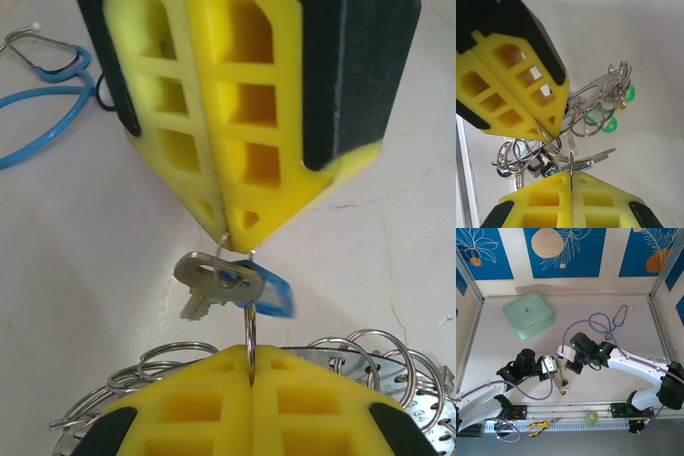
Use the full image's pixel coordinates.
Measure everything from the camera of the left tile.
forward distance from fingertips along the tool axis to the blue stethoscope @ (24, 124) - 360 mm.
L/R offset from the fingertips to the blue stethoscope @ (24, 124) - Left: 258 mm.
